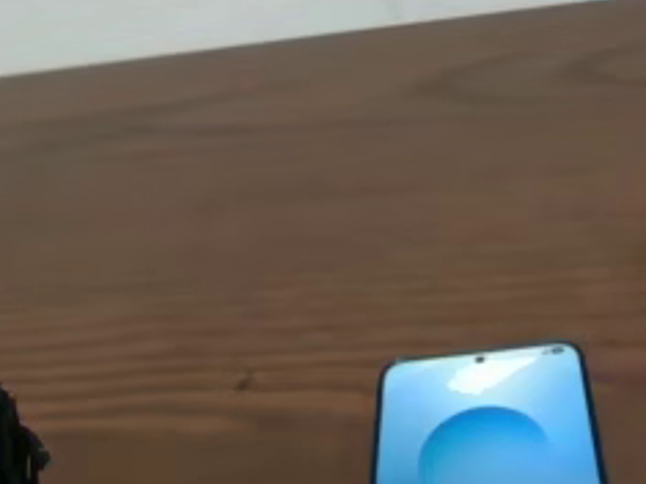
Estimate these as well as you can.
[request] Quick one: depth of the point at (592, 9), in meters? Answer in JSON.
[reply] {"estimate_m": 0.566}
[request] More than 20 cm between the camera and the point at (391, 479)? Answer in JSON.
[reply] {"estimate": true}
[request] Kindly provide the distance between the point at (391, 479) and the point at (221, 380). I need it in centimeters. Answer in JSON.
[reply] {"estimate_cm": 9.3}
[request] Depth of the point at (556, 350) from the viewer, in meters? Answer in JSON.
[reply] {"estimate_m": 0.320}
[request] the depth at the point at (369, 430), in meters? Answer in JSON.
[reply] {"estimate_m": 0.327}
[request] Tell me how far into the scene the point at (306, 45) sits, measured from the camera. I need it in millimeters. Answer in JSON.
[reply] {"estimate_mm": 610}
